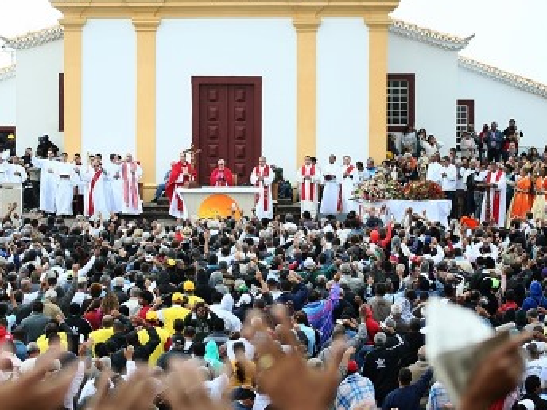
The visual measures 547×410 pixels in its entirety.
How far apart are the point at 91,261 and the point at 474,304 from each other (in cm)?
563

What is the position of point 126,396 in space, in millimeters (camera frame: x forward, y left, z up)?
(3259, 344, -448)

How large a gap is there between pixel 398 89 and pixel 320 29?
3542mm

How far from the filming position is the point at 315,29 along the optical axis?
34.1 metres

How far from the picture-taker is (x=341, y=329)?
532 inches

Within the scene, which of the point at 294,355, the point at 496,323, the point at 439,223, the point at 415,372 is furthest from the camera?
the point at 439,223

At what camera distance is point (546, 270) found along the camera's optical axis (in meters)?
18.8

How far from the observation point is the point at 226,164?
34372 mm

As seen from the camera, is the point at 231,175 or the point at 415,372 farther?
the point at 231,175

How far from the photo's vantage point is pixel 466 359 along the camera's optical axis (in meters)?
3.59

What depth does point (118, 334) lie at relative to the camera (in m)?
13.2

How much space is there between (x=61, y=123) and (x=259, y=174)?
787cm

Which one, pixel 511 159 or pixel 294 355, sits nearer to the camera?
pixel 294 355

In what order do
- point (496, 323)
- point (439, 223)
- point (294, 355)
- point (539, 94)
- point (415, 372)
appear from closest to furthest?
point (294, 355)
point (415, 372)
point (496, 323)
point (439, 223)
point (539, 94)

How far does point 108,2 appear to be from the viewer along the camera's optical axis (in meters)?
34.0

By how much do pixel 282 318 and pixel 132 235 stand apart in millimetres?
18891

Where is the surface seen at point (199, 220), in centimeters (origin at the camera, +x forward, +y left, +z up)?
(2834, 151, -31)

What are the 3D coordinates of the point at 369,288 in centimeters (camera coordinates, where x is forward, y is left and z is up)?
(1731, -119, -103)

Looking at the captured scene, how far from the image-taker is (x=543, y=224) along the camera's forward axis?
25.7 meters

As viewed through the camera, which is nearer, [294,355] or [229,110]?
[294,355]

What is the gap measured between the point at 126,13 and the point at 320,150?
5.85 metres

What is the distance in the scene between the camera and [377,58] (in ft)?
112

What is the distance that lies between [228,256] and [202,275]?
2031 mm
